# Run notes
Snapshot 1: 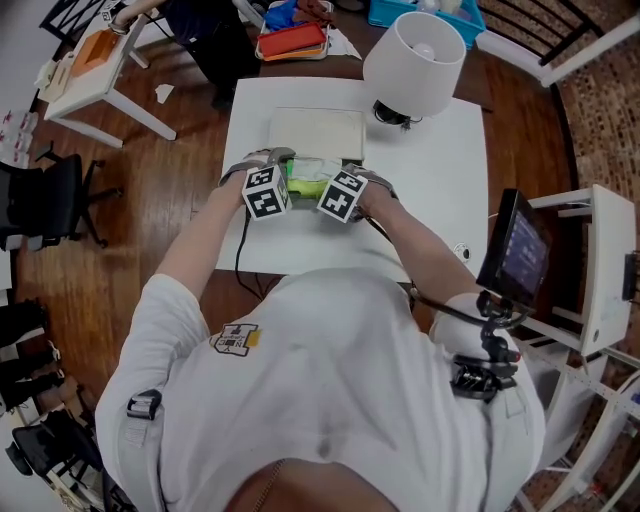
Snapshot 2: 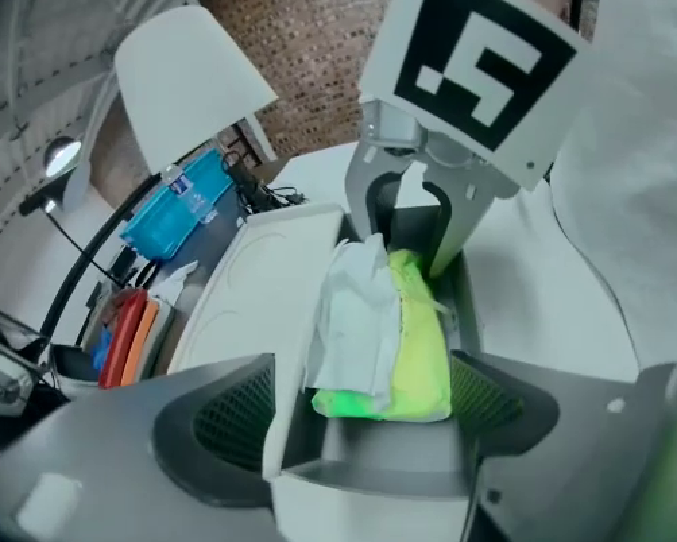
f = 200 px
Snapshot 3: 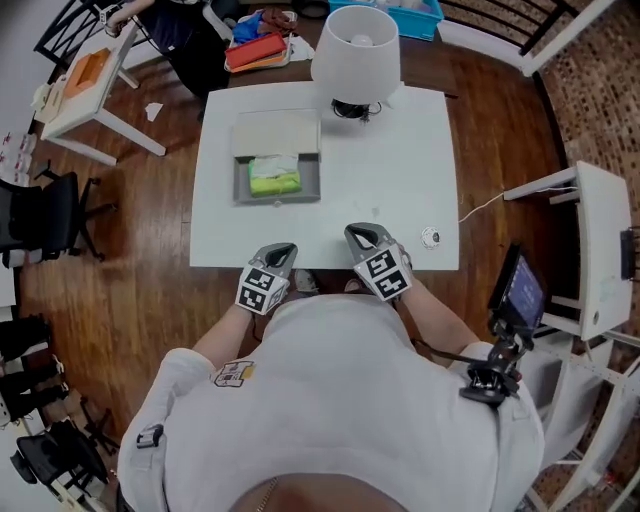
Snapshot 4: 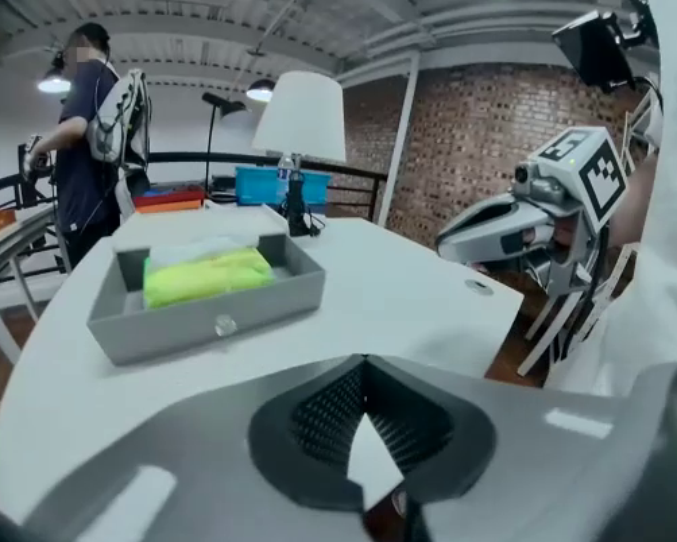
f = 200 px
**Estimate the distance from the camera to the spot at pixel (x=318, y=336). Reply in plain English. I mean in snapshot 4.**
From where the picture was taken, the spot at pixel (x=318, y=336) is about 229 millimeters away.

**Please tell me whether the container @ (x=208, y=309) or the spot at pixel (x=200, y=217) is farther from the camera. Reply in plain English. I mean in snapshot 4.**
Between the container @ (x=208, y=309) and the spot at pixel (x=200, y=217), the one lying at greater depth is the spot at pixel (x=200, y=217).

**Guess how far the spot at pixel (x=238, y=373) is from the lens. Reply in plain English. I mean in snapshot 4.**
The range from the camera to the spot at pixel (x=238, y=373) is 170 millimeters.

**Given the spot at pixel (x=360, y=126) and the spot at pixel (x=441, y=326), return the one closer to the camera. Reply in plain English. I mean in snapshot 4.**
Of the spot at pixel (x=360, y=126) and the spot at pixel (x=441, y=326), nearest the camera position is the spot at pixel (x=441, y=326).

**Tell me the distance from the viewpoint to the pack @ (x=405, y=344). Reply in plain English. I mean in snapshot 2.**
The distance between the camera and the pack @ (x=405, y=344) comes out to 127 millimeters.

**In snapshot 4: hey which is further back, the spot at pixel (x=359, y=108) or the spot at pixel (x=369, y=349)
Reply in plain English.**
Of the pair the spot at pixel (x=359, y=108) and the spot at pixel (x=369, y=349), the one farther out is the spot at pixel (x=359, y=108).

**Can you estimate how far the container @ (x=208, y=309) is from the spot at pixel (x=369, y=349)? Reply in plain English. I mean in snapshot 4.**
Taking depth into account, the spot at pixel (x=369, y=349) and the container @ (x=208, y=309) are 168 millimeters apart.

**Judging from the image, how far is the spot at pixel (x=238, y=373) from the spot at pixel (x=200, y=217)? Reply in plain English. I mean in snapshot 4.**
A string stretched from the spot at pixel (x=238, y=373) to the spot at pixel (x=200, y=217) would measure 267 millimeters.

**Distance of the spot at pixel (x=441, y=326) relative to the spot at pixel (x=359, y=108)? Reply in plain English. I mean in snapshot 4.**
The direct distance between the spot at pixel (x=359, y=108) and the spot at pixel (x=441, y=326) works out to 3472 millimeters.

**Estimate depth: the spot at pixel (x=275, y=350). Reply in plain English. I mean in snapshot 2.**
The picture puts the spot at pixel (x=275, y=350) at a depth of 149 millimeters.

